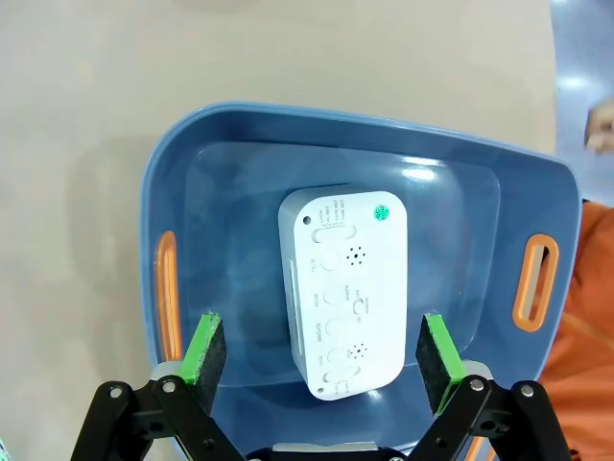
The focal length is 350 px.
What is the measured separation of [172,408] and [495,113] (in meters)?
0.324

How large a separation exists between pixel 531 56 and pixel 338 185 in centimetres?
26.3

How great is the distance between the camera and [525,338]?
249 mm

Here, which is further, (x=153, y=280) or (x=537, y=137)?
(x=537, y=137)

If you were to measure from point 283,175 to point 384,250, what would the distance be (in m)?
0.084

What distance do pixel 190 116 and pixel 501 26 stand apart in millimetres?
313

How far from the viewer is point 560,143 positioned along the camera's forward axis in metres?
1.467

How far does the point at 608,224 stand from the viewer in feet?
1.092

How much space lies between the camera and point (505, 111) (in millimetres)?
275

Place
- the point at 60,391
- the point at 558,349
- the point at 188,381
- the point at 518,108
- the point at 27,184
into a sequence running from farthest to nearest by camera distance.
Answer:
the point at 558,349
the point at 518,108
the point at 60,391
the point at 27,184
the point at 188,381

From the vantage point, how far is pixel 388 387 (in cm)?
25.9

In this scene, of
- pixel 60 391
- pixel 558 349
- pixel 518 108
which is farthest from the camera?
pixel 558 349

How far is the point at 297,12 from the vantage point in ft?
0.706

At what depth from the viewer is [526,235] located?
253 mm

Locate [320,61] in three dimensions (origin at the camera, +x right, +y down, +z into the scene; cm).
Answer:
(0.9, -12.4, 22.7)

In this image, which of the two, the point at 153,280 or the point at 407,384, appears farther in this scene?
the point at 407,384

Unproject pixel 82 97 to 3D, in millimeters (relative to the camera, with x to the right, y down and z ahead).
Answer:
(-152, -94, 189)

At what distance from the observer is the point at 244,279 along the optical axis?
23.7 centimetres

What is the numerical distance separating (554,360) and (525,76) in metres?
0.356

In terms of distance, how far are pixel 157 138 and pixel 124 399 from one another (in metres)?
0.175

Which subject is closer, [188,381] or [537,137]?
[188,381]

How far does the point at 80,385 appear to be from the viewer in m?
0.224

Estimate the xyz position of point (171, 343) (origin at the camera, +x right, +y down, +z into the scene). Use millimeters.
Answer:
(-71, 56, 167)
